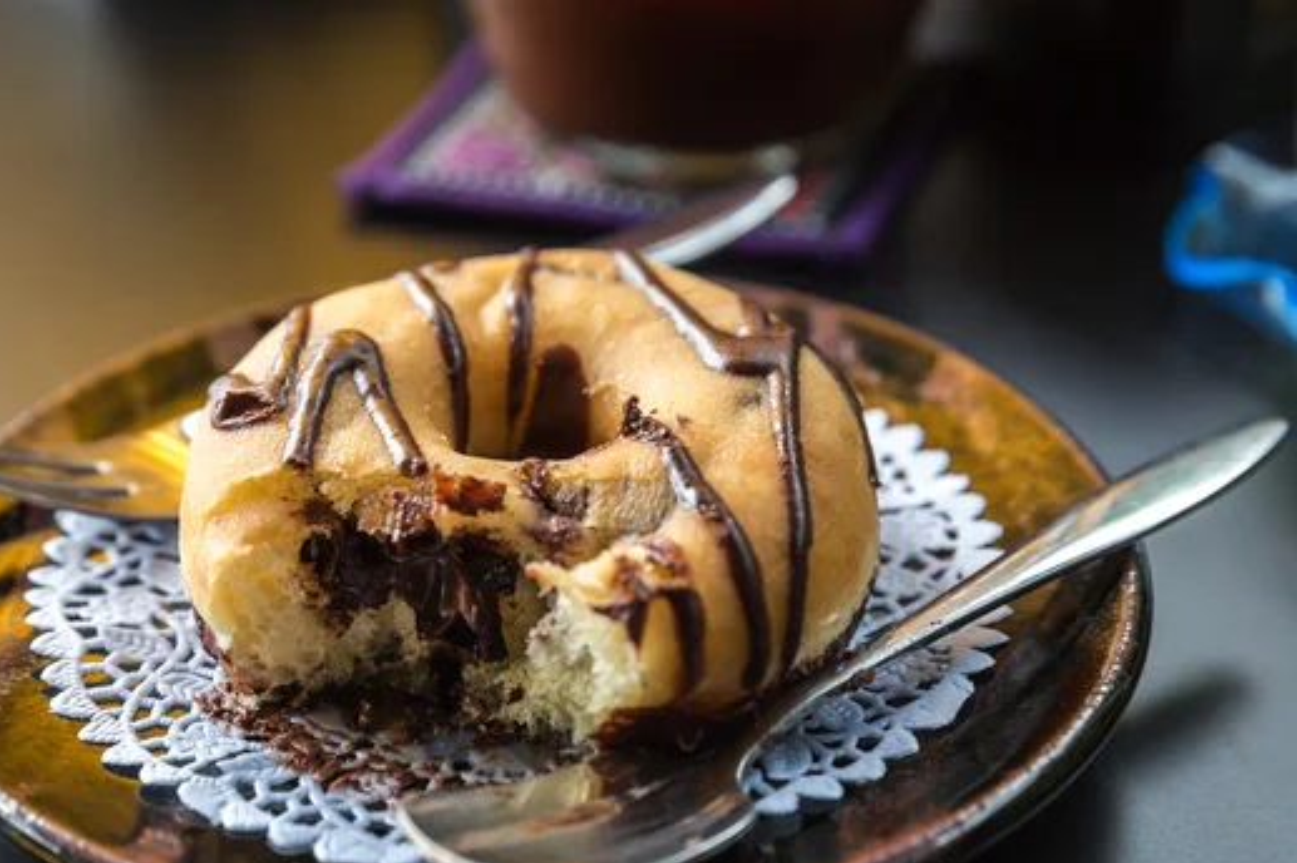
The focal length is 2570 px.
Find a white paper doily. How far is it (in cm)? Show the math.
Position in the image: (352, 826)
Opposite edges: (51, 706), (999, 638)
Size in pixels = sqrt((999 - 51)^2 + (706 - 638)^2) = 950 px
Physical size ≈ 12.3 cm
Depth = focal length * physical size / size in pixels = 2570 * 12.3 / 950 = 33.3 cm
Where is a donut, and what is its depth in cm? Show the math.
Position in the image: (533, 497)
Opposite edges: (186, 497), (874, 497)
Size in pixels = 874 - 186 = 688 px
Physical size ≈ 9.0 cm
Depth = focal length * physical size / size in pixels = 2570 * 9.0 / 688 = 33.6 cm
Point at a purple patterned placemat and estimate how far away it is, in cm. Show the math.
Position in the image: (578, 196)
Opposite edges: (347, 166), (904, 191)
Size in pixels = sqrt((904 - 347)^2 + (191 - 166)^2) = 558 px
Physical size ≈ 11.2 cm
Depth = focal length * physical size / size in pixels = 2570 * 11.2 / 558 = 51.6 cm
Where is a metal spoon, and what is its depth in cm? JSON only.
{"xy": [708, 796], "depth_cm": 30.7}
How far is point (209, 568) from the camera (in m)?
0.332
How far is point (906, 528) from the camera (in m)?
0.370
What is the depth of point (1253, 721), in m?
0.351
